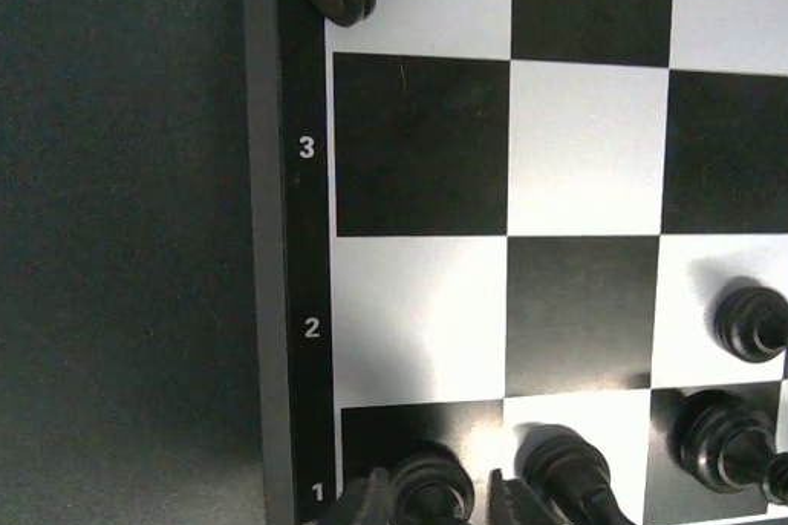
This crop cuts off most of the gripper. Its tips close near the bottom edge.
- Please say distance from gripper finger tip until the board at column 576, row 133. [millimeters] A rough figure will do. Return JSON.
- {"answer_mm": 71}
- Would you need to slide right to line up with the pawn at column 756, row 325? Return JSON.
- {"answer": true}
- Based on the hand-eye camera, up or down to aim at the pawn at column 756, row 325? Return JSON.
- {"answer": "up"}
